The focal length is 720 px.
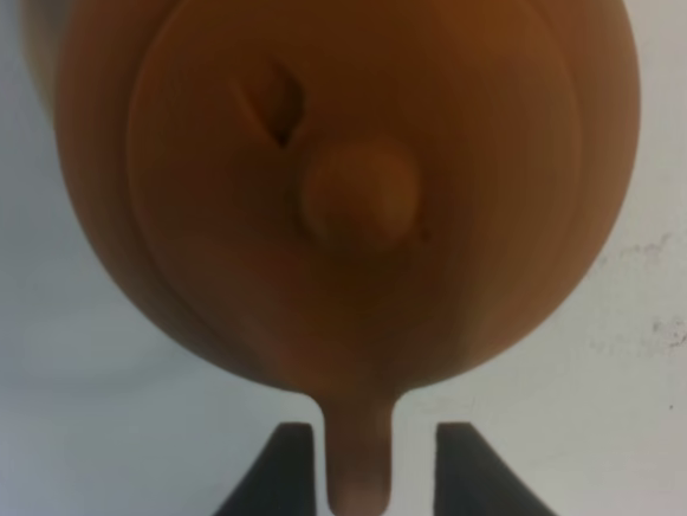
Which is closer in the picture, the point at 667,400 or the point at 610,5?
the point at 610,5

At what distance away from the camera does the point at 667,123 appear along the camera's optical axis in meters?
0.16

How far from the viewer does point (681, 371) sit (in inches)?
7.85

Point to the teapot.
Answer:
(356, 192)

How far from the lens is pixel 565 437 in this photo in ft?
0.69

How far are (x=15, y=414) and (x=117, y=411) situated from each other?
26mm

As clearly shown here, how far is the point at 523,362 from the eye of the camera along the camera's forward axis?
0.19 m

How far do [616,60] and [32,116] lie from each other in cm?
12.3

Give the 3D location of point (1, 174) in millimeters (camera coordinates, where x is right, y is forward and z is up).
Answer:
(-74, 158, 18)

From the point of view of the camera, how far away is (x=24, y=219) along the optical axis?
164 mm

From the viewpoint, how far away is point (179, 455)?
20.2 cm

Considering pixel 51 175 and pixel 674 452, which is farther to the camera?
pixel 674 452

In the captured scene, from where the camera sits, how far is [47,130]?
0.15 meters

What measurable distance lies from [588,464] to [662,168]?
0.310 ft

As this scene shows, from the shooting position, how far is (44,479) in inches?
8.00

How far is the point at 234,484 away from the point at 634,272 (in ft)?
0.41

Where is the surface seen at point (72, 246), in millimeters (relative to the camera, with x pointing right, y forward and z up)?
(-62, 168, 3)
